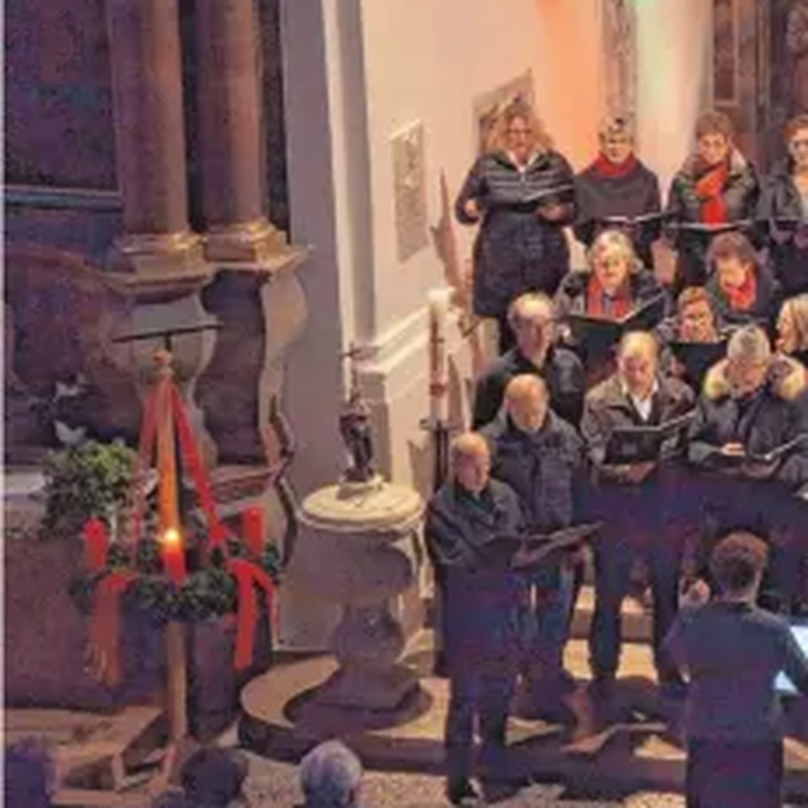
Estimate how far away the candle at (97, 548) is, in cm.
1228.9
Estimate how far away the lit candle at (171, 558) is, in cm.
1228.1
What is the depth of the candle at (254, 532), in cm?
1257.8
